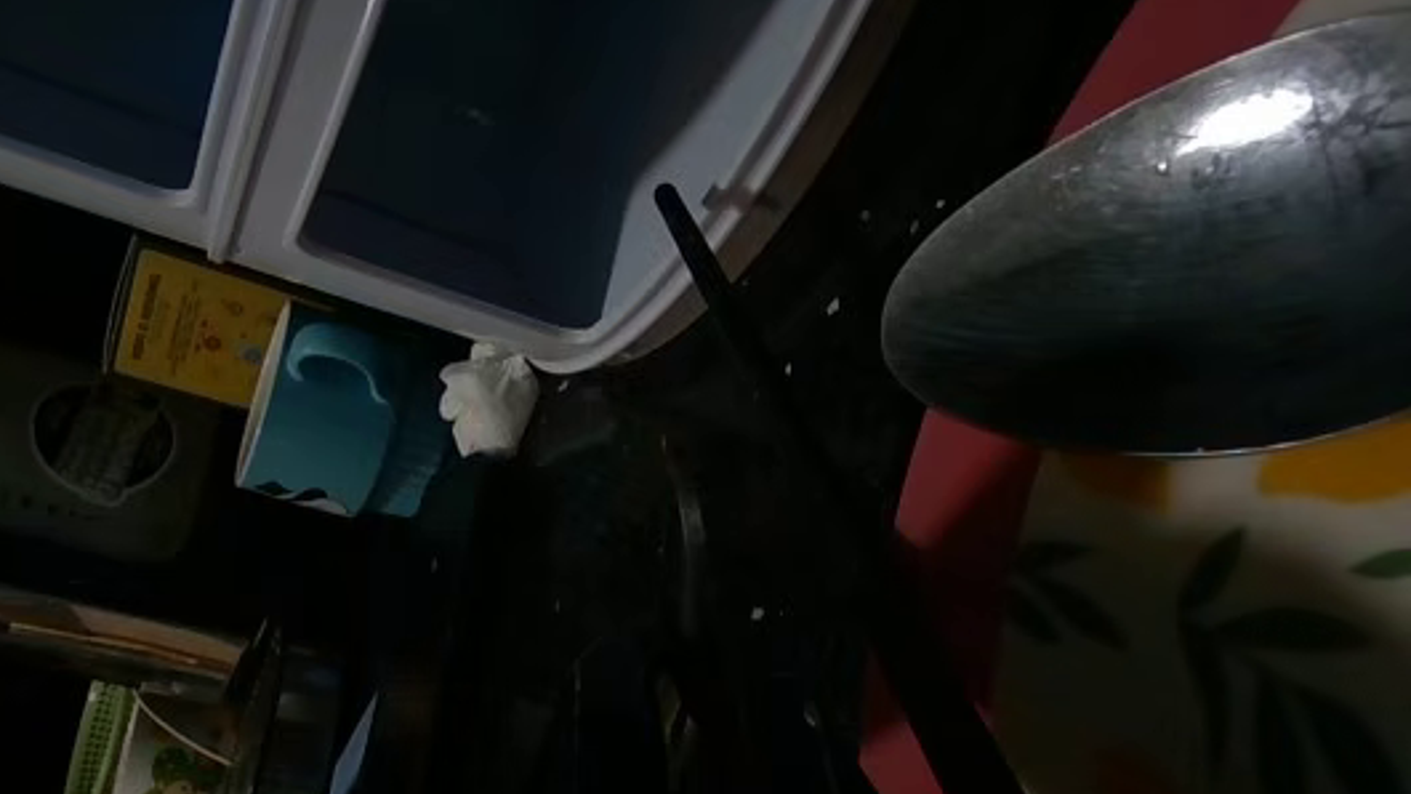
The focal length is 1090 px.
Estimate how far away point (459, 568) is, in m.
0.458
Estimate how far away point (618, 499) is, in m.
0.308
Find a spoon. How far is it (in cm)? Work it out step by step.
Location: (1183, 283)
Opposite edges: (1146, 97), (1146, 451)
Apparent size = 451 - 97 = 354 px
True size: about 4.1 cm
Distance from the camera = focal length * true size / apparent size = 1090 * 4.1 / 354 = 12.6 cm
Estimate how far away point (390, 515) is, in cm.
47.9
